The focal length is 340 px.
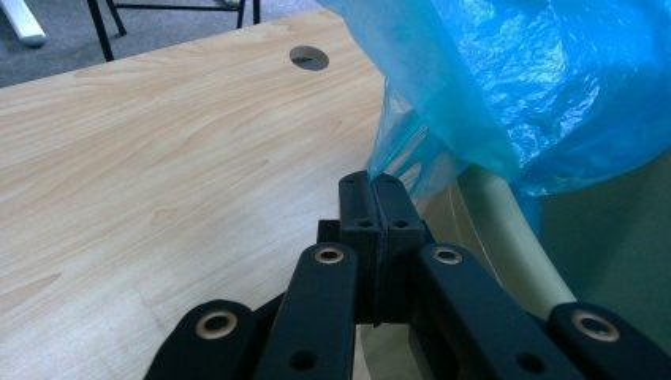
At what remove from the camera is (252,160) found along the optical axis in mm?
319

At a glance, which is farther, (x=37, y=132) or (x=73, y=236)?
(x=37, y=132)

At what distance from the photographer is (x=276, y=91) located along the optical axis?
379 mm

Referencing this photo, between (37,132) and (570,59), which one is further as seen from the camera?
(37,132)

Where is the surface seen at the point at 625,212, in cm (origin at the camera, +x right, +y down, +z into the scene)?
(18.8, 1.4, 22.0)

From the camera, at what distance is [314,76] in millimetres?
408

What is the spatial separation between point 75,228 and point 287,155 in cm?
17.7

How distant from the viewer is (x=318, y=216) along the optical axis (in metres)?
0.301

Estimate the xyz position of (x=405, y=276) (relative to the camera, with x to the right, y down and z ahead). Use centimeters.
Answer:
(1.7, 2.0, 8.2)

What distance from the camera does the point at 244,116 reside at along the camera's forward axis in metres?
0.348

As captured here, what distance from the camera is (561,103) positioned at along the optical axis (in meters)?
0.100

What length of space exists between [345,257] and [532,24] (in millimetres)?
91

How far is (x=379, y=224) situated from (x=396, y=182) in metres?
0.026

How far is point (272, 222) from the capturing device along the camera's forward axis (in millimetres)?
288

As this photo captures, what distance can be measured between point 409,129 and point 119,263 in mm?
231

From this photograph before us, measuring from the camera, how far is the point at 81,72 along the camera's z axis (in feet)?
1.100

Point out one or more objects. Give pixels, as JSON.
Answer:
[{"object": "bag", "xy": [412, 155]}]

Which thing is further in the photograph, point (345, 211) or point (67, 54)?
point (67, 54)
